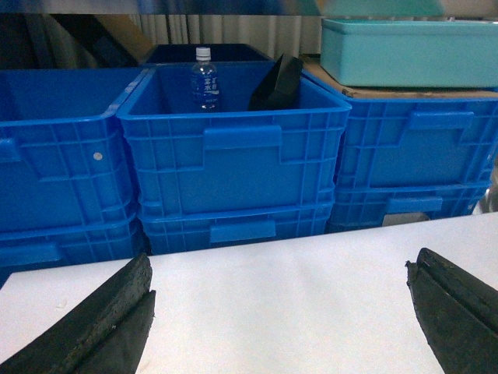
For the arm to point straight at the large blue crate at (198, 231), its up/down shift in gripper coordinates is 227 millimetres down.
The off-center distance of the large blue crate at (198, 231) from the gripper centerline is 96 millimetres to the left.
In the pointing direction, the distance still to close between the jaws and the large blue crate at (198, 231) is 316 millimetres.
